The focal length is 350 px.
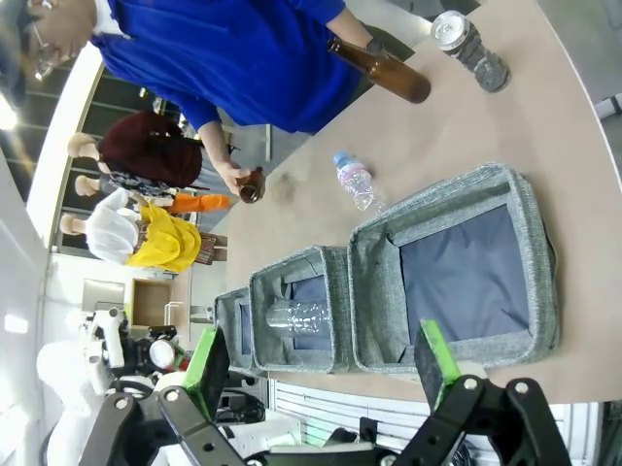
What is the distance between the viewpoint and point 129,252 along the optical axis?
2369 millimetres

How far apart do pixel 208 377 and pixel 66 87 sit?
23.575 ft

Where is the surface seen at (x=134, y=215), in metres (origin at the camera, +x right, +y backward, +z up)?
(-1.343, -2.434, 0.186)

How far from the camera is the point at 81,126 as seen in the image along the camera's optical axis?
5128 millimetres

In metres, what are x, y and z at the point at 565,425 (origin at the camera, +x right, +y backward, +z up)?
(0.389, -0.383, -0.286)

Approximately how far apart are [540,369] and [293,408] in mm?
842

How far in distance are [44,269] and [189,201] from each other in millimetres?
3455

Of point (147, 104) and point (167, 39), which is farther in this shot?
point (147, 104)

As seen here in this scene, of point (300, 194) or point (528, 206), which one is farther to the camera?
point (300, 194)

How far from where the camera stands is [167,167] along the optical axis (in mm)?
2067

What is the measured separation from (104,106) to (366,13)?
5.723 meters

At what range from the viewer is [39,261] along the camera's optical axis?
405.5 cm

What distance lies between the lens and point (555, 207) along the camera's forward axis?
351mm

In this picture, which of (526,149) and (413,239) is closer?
(526,149)

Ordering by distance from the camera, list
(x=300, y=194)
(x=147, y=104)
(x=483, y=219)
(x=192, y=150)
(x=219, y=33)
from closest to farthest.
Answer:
(x=483, y=219)
(x=219, y=33)
(x=300, y=194)
(x=192, y=150)
(x=147, y=104)

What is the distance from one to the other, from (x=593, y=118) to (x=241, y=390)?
8.765 feet

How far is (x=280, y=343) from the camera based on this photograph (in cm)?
79.6

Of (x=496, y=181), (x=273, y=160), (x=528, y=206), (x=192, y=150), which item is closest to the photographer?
(x=528, y=206)

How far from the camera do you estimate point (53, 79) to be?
4.713 meters

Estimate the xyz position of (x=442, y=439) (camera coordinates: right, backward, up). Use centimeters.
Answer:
(3.4, -7.7, -5.2)

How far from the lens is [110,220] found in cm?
226.3

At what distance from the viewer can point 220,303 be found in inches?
41.75

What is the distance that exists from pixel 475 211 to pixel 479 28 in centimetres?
31.1
